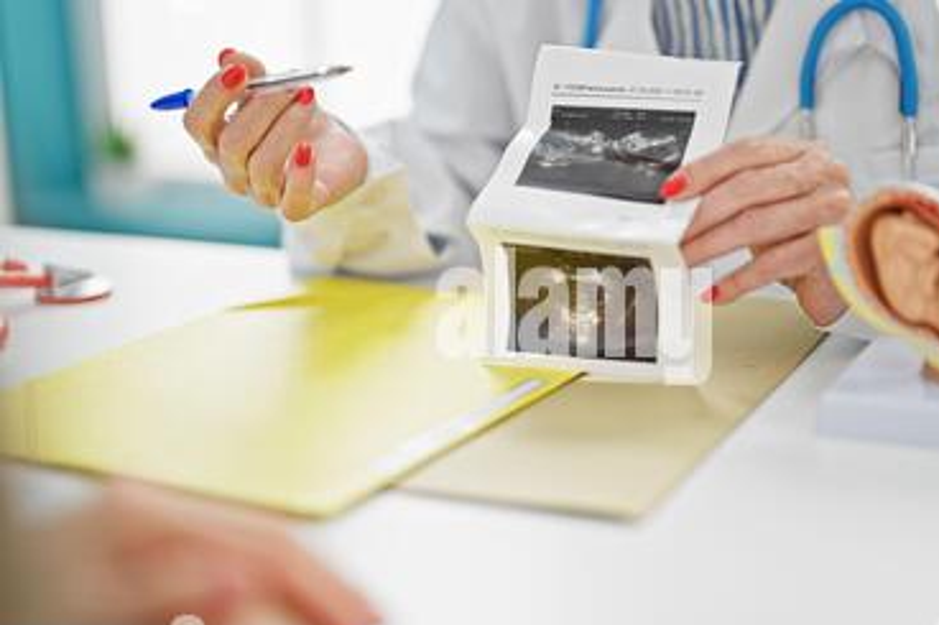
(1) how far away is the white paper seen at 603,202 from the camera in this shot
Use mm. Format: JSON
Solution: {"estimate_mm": 1151}
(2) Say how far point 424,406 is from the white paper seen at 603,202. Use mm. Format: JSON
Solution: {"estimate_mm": 150}
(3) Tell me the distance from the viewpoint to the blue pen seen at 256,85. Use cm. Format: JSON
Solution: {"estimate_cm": 128.0}
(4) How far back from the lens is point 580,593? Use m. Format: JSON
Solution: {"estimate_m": 0.925}
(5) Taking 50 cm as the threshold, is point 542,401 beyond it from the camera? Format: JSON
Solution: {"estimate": true}
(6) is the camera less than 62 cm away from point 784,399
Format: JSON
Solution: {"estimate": false}
